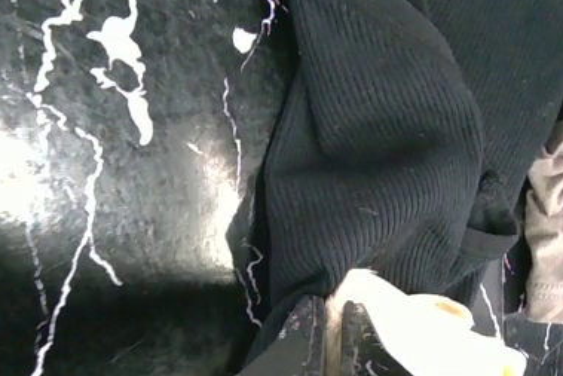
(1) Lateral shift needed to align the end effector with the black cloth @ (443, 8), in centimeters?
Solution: right: 3.0 centimeters
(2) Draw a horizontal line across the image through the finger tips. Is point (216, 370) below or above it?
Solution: below
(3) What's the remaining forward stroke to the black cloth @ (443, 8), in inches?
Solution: roughly 3.1 inches
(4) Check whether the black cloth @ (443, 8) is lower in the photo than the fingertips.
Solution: no
